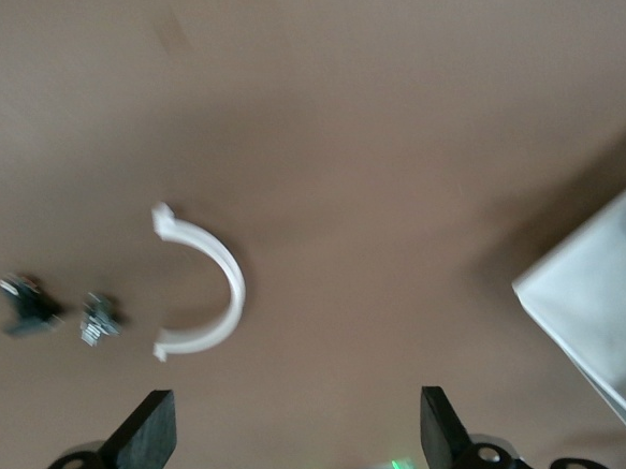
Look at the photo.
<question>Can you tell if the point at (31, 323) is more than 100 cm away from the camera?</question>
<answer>No.</answer>
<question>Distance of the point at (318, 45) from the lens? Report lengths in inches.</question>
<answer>Approx. 14.6 in.</answer>
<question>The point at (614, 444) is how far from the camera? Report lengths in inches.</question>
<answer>Approx. 24.3 in.</answer>
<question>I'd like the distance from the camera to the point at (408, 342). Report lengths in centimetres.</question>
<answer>Approx. 52.4 cm.</answer>
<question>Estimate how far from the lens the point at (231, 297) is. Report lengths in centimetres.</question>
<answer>Approx. 49.0 cm.</answer>
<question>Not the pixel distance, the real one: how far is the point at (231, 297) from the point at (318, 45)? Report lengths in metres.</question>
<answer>Approx. 0.288 m.</answer>
